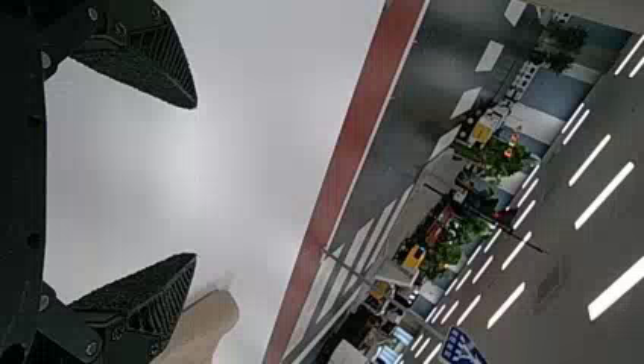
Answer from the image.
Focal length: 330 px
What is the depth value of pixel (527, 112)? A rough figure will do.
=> 12.1 metres
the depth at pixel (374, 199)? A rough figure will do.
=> 4.4 metres
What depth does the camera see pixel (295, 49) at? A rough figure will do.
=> 0.3 metres
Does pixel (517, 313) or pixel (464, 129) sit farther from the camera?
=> Pixel (464, 129)
